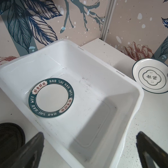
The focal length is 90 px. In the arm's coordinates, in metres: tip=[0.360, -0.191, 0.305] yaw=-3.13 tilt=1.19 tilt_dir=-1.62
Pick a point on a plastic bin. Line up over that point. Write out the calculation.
Plastic bin: at (109, 108)
Going straight down, the gripper lands at: (77, 160)
Gap right in the picture ~ 0.132 m
Gap up in the picture ~ 0.176 m
Picture right, in the arm's axes = (cos(yaw), sin(yaw)) = (cos(-3.13), sin(-3.13)) = (-1.000, -0.012)
Picture up, in the arm's axes = (-sin(yaw), cos(yaw)) = (0.012, -1.000)
Move = gap right * picture right + gap up * picture up = 0.132 * (-1.000, -0.012) + 0.176 * (0.012, -1.000) = (-0.130, -0.178) m
New position = tip + move = (0.360, -0.191) + (-0.130, -0.178) = (0.230, -0.369) m
Length of the move = sqrt((-0.130)**2 + (-0.178)**2) = 0.220 m
Already lined up (within 0.02 m)? 0.220 >= 0.02, so no
